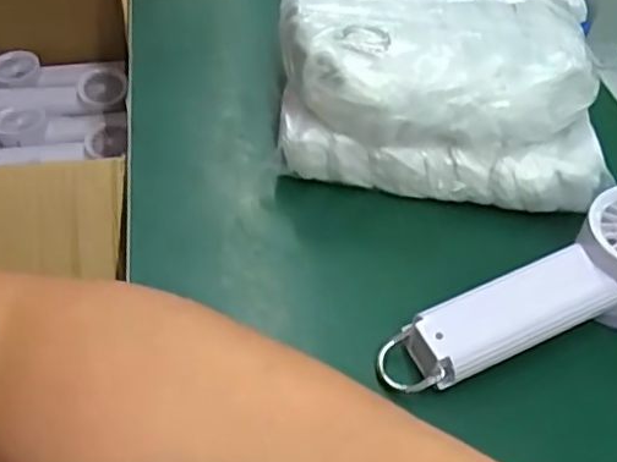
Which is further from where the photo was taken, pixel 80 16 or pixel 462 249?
pixel 80 16

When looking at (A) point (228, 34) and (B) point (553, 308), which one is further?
(A) point (228, 34)

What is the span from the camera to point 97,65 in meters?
0.905

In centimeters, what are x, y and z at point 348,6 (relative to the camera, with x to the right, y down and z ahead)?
(2.7, -15.3, 46.0)

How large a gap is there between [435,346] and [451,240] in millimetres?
136

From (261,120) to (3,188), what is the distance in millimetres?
194

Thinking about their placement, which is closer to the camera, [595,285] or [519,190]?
[595,285]

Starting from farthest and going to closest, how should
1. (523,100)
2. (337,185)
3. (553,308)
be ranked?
(337,185) > (523,100) > (553,308)

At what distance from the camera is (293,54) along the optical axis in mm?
434

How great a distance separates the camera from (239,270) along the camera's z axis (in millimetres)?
418

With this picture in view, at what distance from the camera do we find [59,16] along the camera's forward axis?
880 millimetres

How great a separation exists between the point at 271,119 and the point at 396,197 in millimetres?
113

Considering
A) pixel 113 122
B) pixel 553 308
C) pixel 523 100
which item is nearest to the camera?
pixel 553 308

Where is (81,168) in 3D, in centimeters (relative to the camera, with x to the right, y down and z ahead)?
(-16.4, -4.6, 48.7)

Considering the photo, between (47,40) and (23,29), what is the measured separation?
1.27 inches

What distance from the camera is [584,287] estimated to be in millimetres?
375

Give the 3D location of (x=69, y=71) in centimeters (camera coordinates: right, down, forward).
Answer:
(-32.1, -21.5, 90.4)

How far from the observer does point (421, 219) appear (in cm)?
47.5

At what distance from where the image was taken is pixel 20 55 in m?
0.915

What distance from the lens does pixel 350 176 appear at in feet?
1.511

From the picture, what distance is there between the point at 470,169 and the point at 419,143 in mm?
38

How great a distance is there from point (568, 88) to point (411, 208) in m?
0.126

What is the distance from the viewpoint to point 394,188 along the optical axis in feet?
1.504
